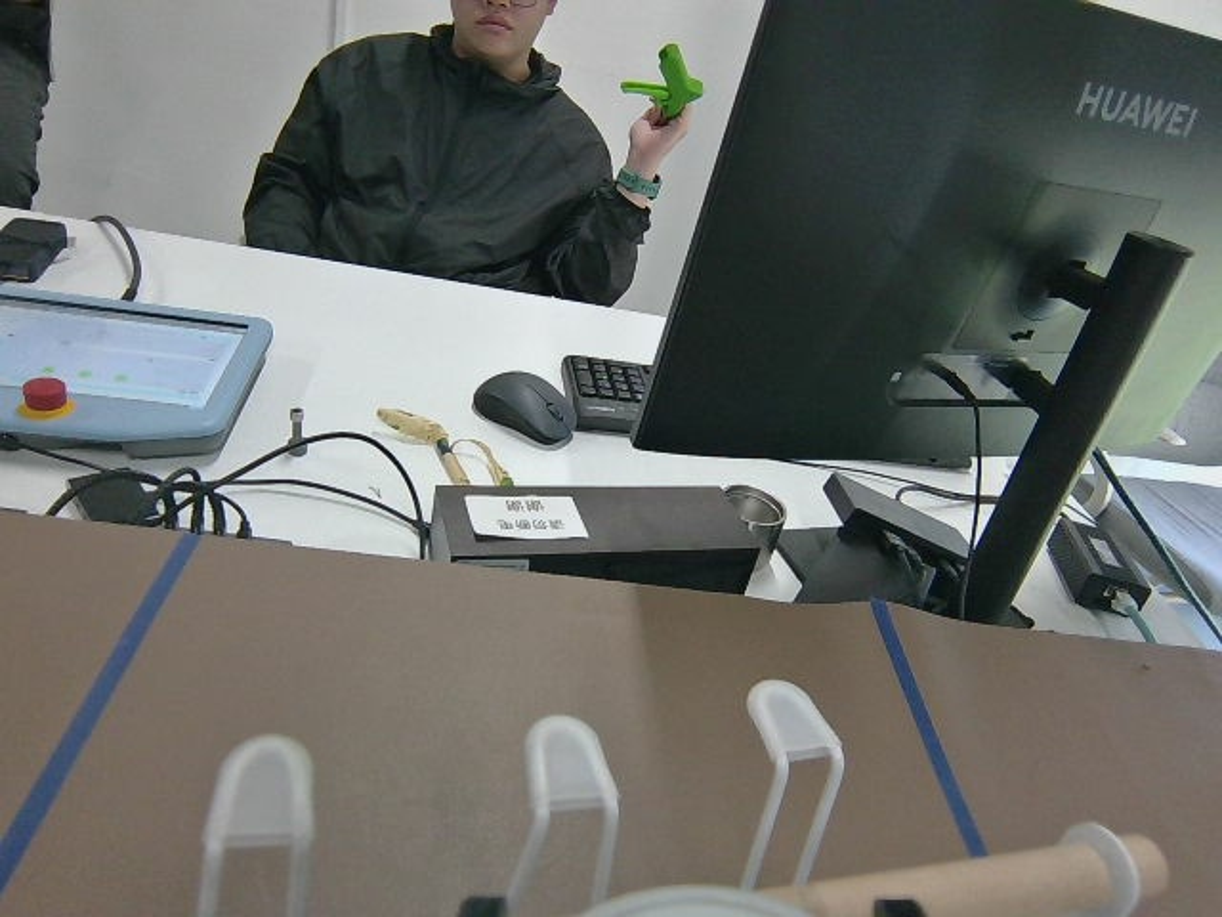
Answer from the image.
[INFO] far object the keyboard at [604, 390] vs the monitor at [927, 153]: keyboard
